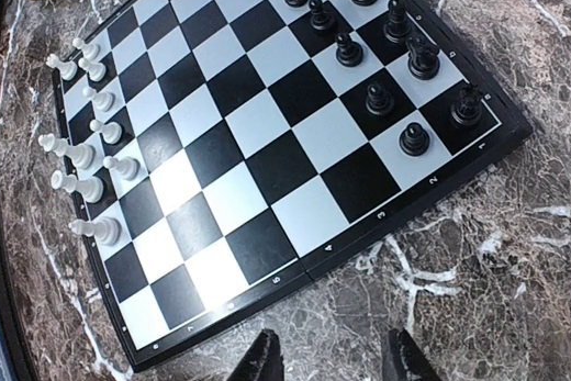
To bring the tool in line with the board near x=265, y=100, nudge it left.
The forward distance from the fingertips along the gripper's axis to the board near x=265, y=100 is 5.9 inches.
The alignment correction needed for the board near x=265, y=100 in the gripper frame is 1.6 inches left and 0.9 inches up.
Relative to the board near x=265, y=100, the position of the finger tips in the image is lower.
